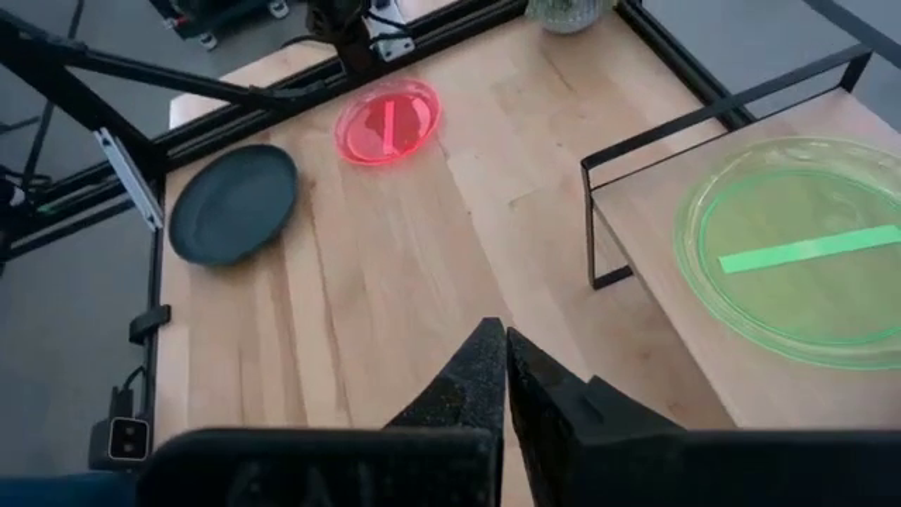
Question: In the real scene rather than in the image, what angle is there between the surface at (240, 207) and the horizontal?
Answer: approximately 1°

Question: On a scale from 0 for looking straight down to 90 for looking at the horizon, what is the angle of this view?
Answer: approximately 32°

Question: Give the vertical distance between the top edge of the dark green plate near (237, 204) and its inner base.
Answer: approximately 18 millimetres

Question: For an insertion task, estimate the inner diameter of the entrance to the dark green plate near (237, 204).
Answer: approximately 175 millimetres

